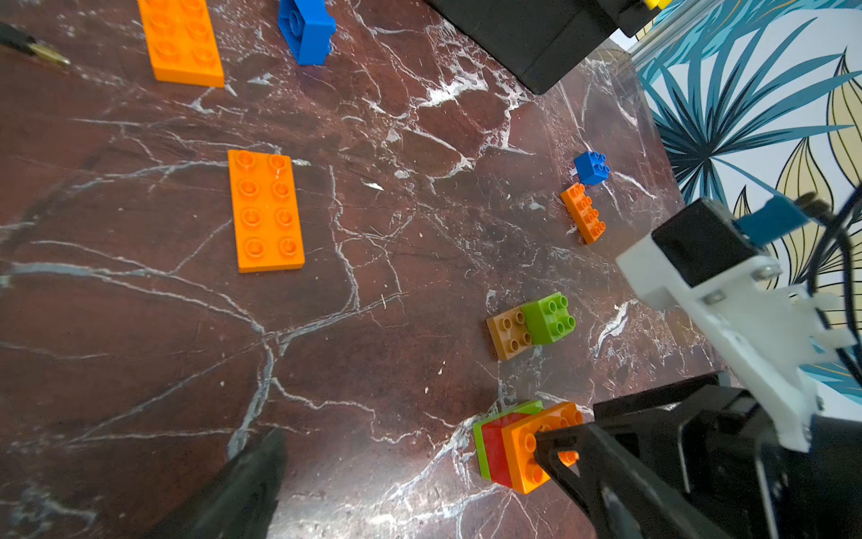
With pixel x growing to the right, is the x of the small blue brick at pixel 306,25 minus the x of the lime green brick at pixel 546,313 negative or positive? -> negative
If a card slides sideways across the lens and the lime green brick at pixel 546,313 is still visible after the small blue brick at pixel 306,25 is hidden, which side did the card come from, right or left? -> left
